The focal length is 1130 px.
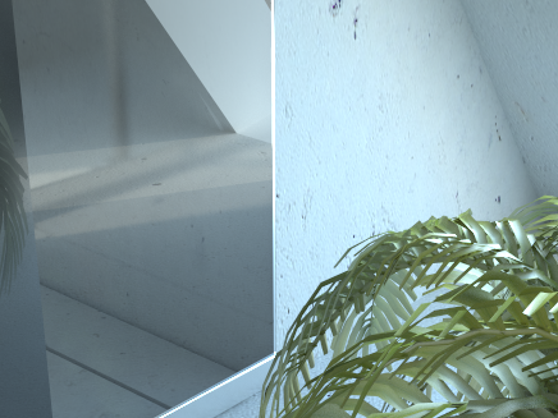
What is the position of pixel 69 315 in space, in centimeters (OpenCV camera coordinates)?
(-30, 16, 170)

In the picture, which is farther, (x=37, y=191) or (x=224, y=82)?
(x=224, y=82)

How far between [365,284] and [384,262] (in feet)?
0.21

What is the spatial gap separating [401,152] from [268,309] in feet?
1.43

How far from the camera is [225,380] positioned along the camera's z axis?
6.57 ft

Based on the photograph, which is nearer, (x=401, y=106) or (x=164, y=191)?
(x=164, y=191)

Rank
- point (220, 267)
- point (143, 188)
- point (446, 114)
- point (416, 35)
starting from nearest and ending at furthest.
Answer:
1. point (143, 188)
2. point (220, 267)
3. point (416, 35)
4. point (446, 114)

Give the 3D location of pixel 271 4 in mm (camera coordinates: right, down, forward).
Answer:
(-10, -329, 1853)

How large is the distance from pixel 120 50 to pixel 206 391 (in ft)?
2.08

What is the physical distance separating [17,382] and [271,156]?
57 cm

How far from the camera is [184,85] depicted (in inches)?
69.1

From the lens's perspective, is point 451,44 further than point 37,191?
Yes

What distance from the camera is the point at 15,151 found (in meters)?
1.56

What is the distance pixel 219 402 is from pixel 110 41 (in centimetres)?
69

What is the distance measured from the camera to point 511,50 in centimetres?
229

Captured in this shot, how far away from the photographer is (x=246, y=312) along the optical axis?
200 cm

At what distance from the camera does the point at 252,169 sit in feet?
6.29

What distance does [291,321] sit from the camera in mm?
2105

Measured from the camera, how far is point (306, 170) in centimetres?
203

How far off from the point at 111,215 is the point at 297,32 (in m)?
0.46

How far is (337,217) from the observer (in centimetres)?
213

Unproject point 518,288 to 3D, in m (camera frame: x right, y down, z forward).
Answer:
(0.16, 0.05, 0.75)

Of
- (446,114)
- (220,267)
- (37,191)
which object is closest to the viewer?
(37,191)
